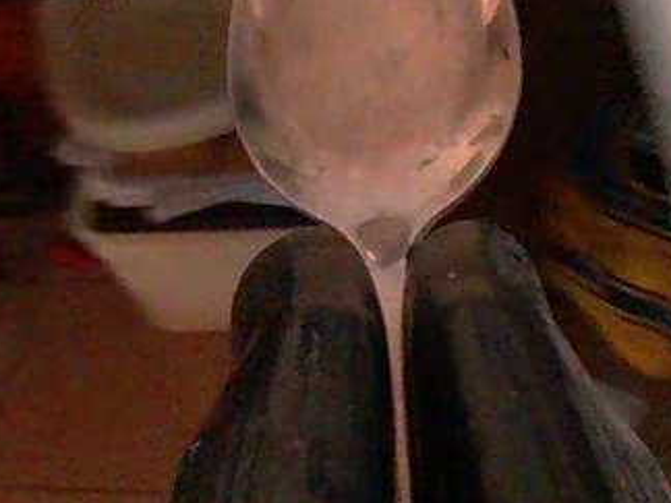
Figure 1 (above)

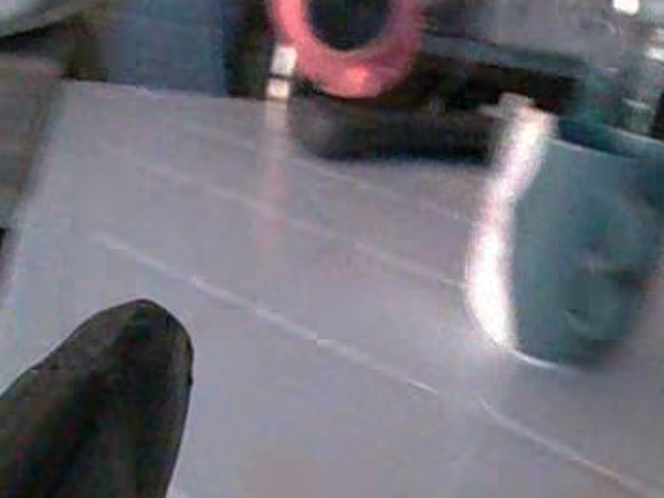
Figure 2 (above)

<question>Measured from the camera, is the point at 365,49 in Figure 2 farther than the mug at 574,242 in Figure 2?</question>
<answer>yep</answer>
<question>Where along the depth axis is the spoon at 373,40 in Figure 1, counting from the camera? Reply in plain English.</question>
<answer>Somewhere near 0.118 m.</answer>
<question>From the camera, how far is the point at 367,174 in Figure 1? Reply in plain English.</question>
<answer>Around 0.117 m.</answer>
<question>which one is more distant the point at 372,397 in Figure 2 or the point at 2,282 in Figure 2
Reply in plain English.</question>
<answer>The point at 2,282 in Figure 2 is deeper.</answer>
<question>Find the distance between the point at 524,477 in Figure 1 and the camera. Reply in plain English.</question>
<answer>Close to 0.063 m.</answer>
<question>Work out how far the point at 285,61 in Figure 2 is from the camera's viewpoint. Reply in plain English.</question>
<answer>Close to 0.736 m.</answer>
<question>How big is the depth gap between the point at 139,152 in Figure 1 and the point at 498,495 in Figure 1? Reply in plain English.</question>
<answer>It's 0.803 m deeper.</answer>
